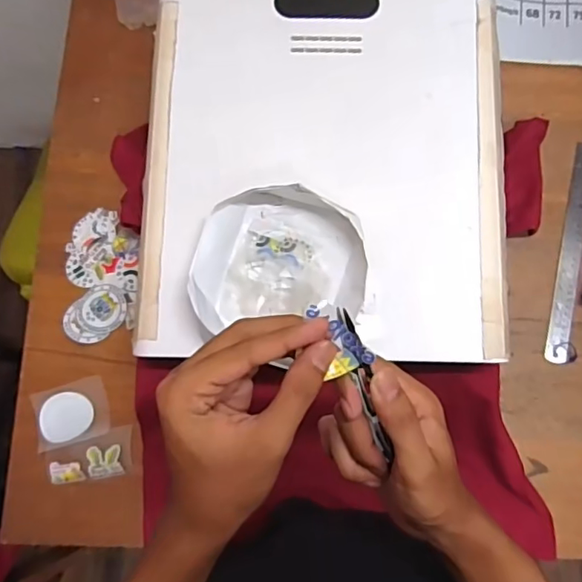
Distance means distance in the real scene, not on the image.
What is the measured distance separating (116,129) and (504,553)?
2.495ft

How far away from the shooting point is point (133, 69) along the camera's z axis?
2.854 feet

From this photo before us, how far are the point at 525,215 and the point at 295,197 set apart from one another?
35.4cm

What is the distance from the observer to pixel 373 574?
41.4cm

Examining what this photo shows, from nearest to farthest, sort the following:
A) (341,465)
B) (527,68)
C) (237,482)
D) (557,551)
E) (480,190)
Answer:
(237,482) → (341,465) → (480,190) → (557,551) → (527,68)

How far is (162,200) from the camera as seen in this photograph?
627mm

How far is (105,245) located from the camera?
78.7 cm

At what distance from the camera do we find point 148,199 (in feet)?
2.075

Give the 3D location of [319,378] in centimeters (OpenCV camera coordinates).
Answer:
(1.7, 5.0, 31.1)

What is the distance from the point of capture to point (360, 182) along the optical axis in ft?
2.035

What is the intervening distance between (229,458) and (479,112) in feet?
1.638

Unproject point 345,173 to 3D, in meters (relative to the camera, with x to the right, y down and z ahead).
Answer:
(0.063, -0.132, 0.625)

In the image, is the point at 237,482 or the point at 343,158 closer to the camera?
the point at 237,482

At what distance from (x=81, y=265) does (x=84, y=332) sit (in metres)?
0.096

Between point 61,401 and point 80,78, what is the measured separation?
1.576 ft

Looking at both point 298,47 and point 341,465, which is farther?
point 298,47

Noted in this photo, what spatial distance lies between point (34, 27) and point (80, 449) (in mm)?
1641

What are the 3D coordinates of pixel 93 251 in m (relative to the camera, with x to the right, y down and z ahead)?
(-0.276, -0.054, 0.785)

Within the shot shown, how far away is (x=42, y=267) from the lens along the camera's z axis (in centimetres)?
78.0

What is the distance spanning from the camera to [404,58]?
64.8cm

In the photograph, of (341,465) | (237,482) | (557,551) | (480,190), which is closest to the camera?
(237,482)

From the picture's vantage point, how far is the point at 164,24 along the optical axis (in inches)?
26.62

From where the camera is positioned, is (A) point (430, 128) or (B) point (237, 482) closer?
(B) point (237, 482)
